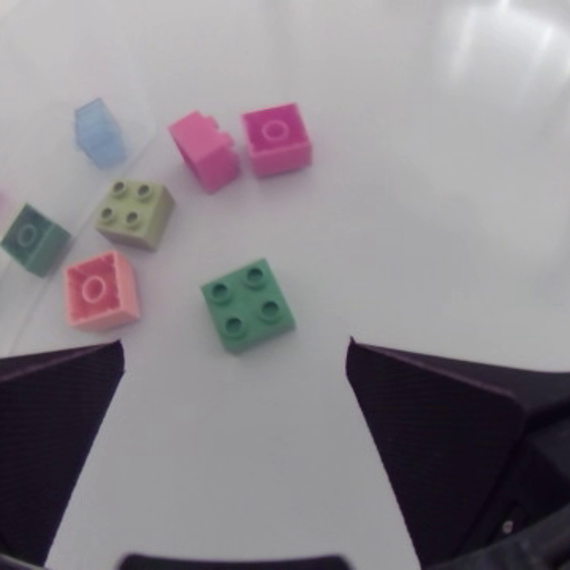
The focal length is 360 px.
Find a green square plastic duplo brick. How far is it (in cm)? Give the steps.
Location: (249, 304)
Endpoints: (232, 273), (262, 341)
Span in pixels = sqrt((262 - 232)^2 + (341 - 273)^2) = 74 px
Physical span: about 3.2 cm
Depth = focal length * physical span / span in pixels = 360 * 3.2 / 74 = 15.6 cm
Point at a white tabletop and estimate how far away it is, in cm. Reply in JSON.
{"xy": [456, 189], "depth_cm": 16.8}
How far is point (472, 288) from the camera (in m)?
0.149
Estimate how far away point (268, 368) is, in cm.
15.7
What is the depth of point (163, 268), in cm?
18.4
